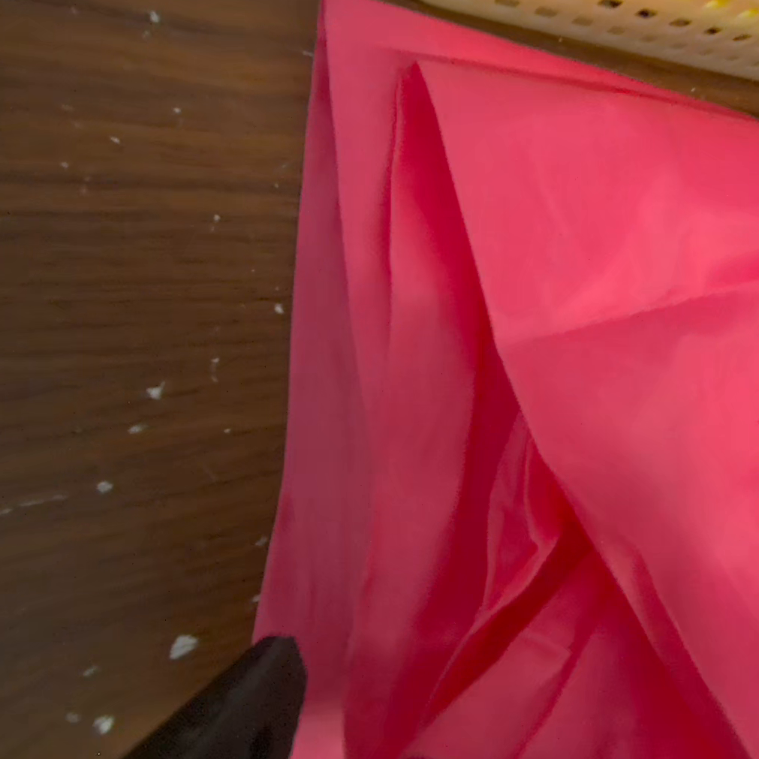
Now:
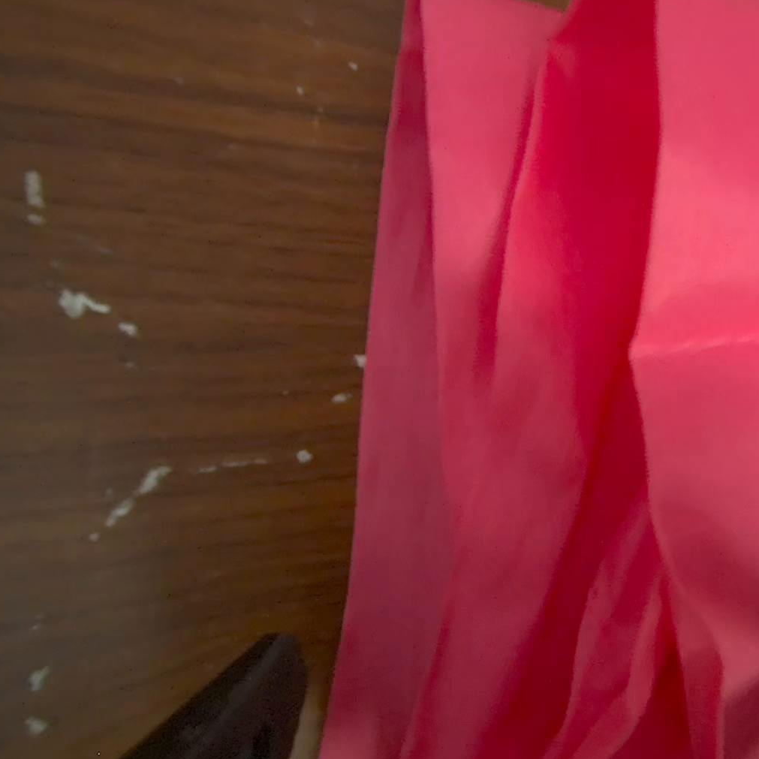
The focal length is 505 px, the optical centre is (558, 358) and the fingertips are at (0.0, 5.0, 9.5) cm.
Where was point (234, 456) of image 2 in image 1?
[29, 496]
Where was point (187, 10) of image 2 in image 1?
out of view
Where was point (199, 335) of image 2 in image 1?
out of view
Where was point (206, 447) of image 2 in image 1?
out of view
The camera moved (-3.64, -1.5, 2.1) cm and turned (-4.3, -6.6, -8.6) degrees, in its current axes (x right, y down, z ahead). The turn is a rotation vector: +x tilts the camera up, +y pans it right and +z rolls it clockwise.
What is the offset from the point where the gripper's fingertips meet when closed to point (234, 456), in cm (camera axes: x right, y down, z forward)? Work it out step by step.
Match in image 1: (29, 496)
Lens distortion: small
Corrected for the turn = (29, 496) rotated by (4.3, 6.6, 8.6) degrees = (133, 377)
Disparity in x = 133 - 234 = -101 px
Pixels from centre = 133 - 558 = -425 px
Depth = (focal length * move right - pixels from centre * move ahead) / disparity = (505 * (-3.64) - (-425) * 2.1) / (-101) = (-1838.2 - (-892.5)) / (-101) = -945.7 / (-101) = 9.4 cm
Right of the camera = (x - centre x) * depth / focal length = (234 - 558) * 9.4 / 505 = -6.0 cm
Down from the camera = (y - centre y) * depth / focal length = (456 - 358) * 9.4 / 505 = 1.8 cm
Offset = (right, down, depth) - fingertips = (-6.0, 1.8, 9.4) - (0.0, 5.0, 9.5) = (-6.0, -3.2, -0.1) cm
If I closed now, would that point be between the fingertips? no
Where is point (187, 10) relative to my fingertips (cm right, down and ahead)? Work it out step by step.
Match in image 1: out of view, so can't triangulate
Depth: about 8.7 cm
Right of the camera: about -6.4 cm
Down from the camera: about -5.6 cm
Offset = (right, down, depth) - fingertips = (-6.4, -5.6, 8.7) - (0.0, 5.0, 9.5) = (-6.4, -10.6, -0.8) cm
If I closed now, would that point be between the fingertips? no
